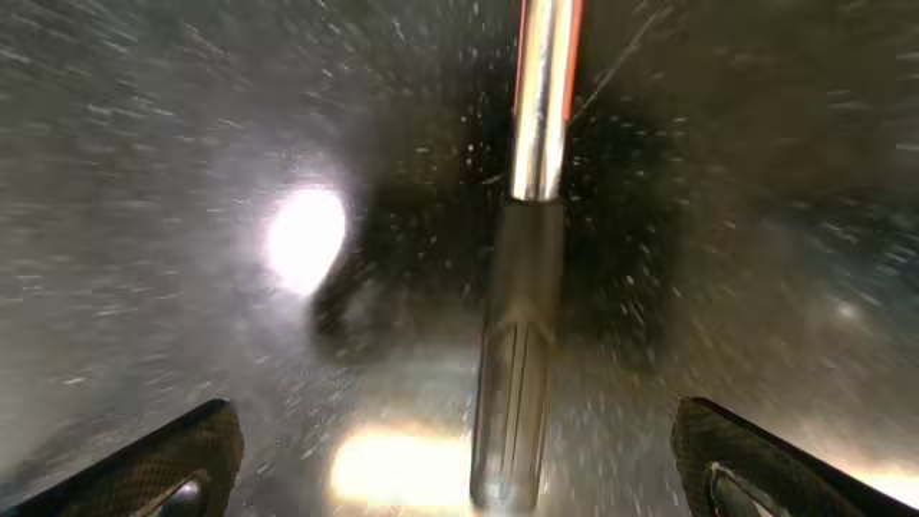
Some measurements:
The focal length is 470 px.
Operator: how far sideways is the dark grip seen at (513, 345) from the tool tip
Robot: right: 0.5 in
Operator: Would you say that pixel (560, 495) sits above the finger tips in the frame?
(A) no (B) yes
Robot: A
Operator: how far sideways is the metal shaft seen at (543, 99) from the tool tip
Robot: right: 0.6 in
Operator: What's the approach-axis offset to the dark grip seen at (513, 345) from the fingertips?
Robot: 0.4 in
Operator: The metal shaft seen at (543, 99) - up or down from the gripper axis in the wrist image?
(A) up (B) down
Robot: A
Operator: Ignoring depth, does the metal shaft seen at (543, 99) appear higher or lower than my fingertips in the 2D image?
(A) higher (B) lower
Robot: A
